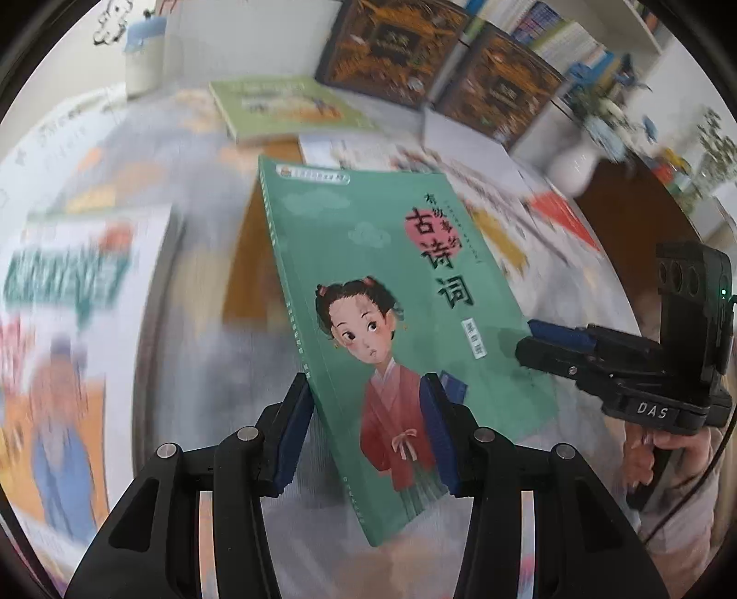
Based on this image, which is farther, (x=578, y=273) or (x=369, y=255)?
(x=578, y=273)

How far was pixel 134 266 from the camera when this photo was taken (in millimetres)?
120

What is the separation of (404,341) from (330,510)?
0.095 m

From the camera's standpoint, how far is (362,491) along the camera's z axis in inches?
3.73

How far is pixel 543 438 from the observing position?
172 millimetres

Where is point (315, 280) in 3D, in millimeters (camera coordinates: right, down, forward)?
(-24, -13, 132)

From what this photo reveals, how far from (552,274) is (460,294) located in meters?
0.194

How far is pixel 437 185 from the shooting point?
220 millimetres

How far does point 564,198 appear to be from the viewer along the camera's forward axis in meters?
0.495

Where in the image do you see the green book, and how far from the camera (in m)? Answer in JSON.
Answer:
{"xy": [392, 332], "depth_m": 0.138}

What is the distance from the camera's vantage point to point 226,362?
131 mm

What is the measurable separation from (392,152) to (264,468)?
29.7 cm

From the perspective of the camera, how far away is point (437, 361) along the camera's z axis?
0.466ft

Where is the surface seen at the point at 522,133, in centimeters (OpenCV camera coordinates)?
(32.6, -36.1, 43.9)

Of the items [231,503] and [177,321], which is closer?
[231,503]

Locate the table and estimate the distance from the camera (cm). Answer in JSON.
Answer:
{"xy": [207, 322], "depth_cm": 13.7}

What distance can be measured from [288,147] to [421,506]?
11.20 inches

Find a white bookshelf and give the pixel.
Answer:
(594, 41)

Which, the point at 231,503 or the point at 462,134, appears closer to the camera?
the point at 231,503

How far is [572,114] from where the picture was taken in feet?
1.298
